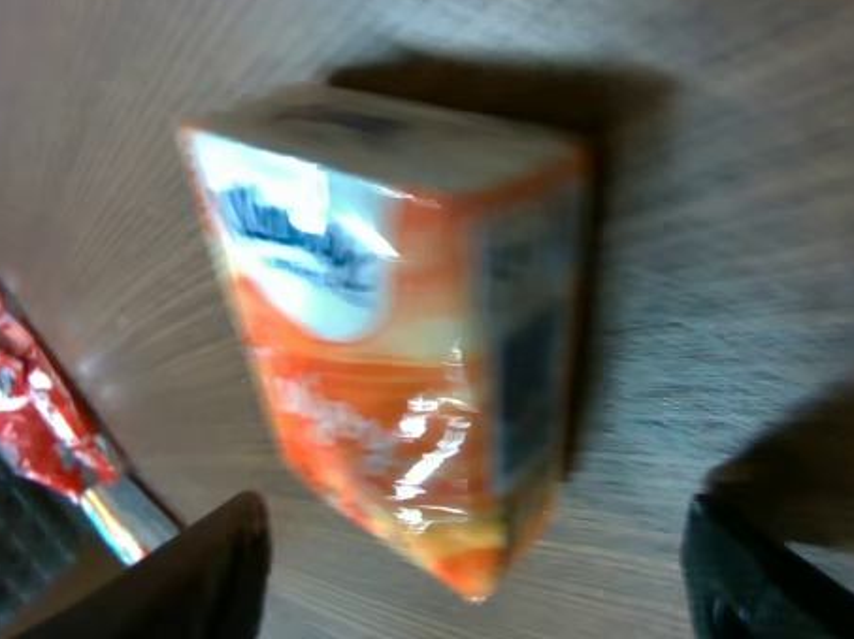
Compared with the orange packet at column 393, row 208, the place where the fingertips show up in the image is lower.
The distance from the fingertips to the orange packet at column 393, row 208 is 54 millimetres.
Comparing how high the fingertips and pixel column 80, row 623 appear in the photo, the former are higher.
